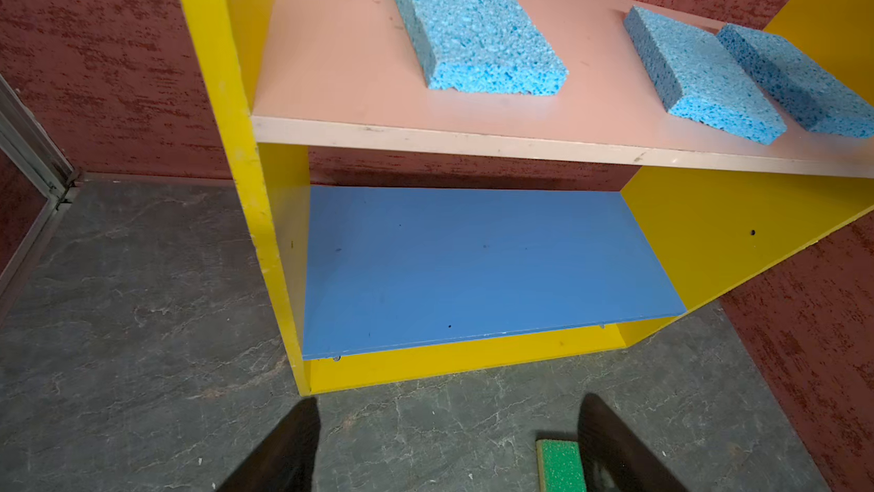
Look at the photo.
Operator: Which way, closer to the camera or farther from it, must the blue board near (433, 265) be carried to arrive at the light blue sponge near (481, 48)?
Robot: closer
Operator: Which direction should the gripper move sideways to give the blue board near (433, 265) a wide berth?
Robot: right
Operator: Relative to the photo, should the blue board near (433, 265) be pushed down or up so it arrives at the light blue sponge near (481, 48)?
Robot: up
Operator: In this image, should the gripper shift left or right to narrow the gap between itself and the light blue sponge near (481, 48)?
Robot: right
